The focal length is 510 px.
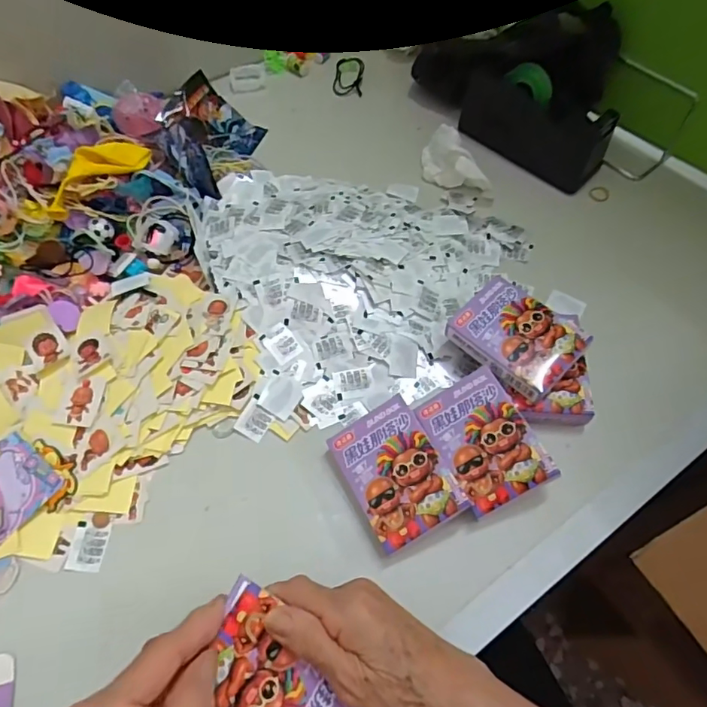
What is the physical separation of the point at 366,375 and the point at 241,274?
139mm

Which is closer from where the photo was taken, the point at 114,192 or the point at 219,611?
the point at 219,611

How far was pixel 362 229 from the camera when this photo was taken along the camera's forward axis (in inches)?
17.67

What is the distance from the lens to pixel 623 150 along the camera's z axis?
0.557 metres

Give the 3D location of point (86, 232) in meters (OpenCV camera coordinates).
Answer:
(-0.239, -0.108, 0.456)

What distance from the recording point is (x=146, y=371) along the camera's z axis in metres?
0.399

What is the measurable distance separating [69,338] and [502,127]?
1.508ft

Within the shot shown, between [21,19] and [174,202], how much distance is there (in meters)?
0.407

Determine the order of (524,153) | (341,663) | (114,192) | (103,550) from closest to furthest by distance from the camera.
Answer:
(341,663) → (103,550) → (114,192) → (524,153)

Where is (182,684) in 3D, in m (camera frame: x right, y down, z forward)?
(-0.081, 0.157, 0.242)

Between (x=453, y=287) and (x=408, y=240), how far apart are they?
59mm

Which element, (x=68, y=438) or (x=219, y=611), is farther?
(x=68, y=438)

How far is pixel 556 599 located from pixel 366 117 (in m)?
0.852

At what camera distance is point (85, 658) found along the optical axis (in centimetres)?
32.9

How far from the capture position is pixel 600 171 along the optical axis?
0.540 metres

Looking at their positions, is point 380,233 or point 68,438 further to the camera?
point 380,233

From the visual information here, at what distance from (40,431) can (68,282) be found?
14.1 centimetres

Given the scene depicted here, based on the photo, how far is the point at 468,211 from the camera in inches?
19.84

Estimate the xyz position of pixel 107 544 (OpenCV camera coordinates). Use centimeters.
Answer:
(-17.3, 13.5, 35.9)

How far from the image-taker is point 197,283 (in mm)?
456

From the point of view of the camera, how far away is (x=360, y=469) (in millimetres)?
362

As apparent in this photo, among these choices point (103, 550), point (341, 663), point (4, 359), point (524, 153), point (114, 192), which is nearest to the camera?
point (341, 663)

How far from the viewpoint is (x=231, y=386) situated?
40.3 centimetres
